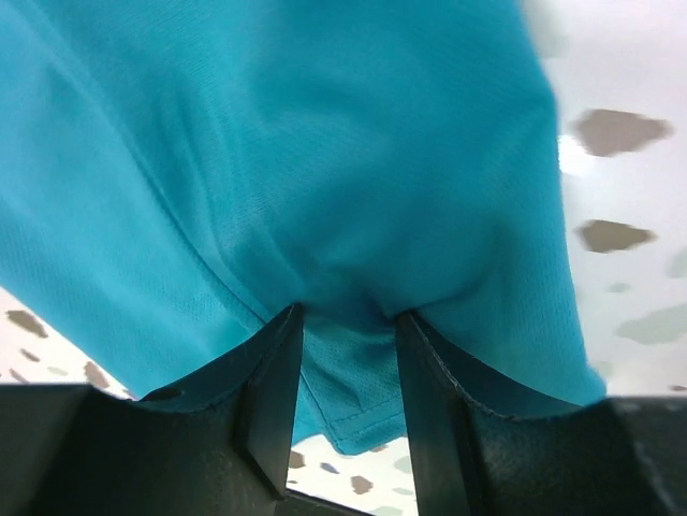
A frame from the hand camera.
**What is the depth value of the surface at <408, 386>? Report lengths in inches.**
4.7 in

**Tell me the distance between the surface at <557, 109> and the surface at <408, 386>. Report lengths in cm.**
8.2 cm

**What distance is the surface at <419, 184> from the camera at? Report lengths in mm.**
119 mm

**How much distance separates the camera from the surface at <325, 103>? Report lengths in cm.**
11.2 cm

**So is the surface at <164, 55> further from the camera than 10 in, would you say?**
No

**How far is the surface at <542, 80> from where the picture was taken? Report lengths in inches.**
3.8 in

